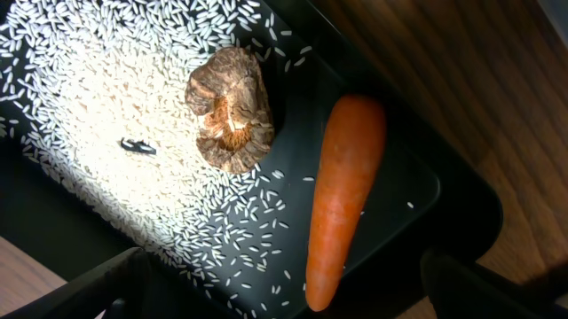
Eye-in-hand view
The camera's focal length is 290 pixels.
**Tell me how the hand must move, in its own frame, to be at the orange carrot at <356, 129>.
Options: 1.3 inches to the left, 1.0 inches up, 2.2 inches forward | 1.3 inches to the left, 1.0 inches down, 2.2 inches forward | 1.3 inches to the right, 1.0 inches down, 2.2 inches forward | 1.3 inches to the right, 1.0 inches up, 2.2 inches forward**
1.3 inches to the right, 1.0 inches up, 2.2 inches forward

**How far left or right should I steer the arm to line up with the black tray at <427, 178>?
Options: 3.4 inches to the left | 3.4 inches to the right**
3.4 inches to the right

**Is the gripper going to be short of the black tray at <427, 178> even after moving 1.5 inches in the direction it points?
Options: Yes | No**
Yes

